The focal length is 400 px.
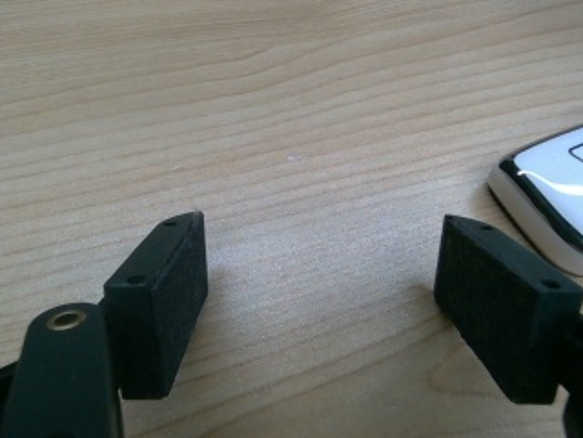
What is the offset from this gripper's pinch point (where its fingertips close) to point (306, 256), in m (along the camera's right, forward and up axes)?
(-0.002, 0.042, -0.007)

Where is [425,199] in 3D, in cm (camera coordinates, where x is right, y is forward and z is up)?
(5.8, 17.1, 0.8)

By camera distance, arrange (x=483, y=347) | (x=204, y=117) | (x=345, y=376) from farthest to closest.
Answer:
(x=204, y=117)
(x=345, y=376)
(x=483, y=347)

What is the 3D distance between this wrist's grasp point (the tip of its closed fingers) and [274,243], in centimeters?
4.6

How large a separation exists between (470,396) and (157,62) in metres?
0.205

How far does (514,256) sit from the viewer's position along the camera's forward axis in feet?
0.286

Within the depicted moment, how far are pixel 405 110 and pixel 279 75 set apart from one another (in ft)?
0.218

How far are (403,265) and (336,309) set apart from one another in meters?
0.032

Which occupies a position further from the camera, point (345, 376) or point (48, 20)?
point (48, 20)

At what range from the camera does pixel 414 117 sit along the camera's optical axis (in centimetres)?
19.4

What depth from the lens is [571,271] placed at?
0.496 feet

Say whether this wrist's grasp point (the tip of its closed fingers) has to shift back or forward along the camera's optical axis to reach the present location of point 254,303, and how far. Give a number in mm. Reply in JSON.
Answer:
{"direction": "forward", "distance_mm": 31}

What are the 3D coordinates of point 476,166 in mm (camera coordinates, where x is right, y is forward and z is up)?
(84, 181, 24)

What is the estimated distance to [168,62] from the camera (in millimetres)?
207

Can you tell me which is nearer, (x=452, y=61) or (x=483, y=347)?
(x=483, y=347)

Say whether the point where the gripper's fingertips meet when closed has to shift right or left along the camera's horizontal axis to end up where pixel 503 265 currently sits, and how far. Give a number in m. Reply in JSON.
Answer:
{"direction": "right", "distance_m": 0.037}

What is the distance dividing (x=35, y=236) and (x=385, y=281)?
13.7 centimetres

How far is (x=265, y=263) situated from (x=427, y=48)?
156 millimetres

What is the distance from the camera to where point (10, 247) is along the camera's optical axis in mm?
150

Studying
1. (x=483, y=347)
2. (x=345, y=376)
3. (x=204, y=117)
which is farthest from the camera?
(x=204, y=117)

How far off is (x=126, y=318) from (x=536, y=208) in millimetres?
151

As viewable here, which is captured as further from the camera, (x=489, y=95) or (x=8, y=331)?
(x=489, y=95)

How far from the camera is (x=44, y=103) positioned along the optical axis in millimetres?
189

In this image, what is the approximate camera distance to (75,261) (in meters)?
0.148

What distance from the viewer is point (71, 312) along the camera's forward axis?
2.68 inches

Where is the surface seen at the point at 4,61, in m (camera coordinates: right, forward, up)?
(-0.151, 0.204, 0.083)

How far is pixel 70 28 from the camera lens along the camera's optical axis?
21.9 cm
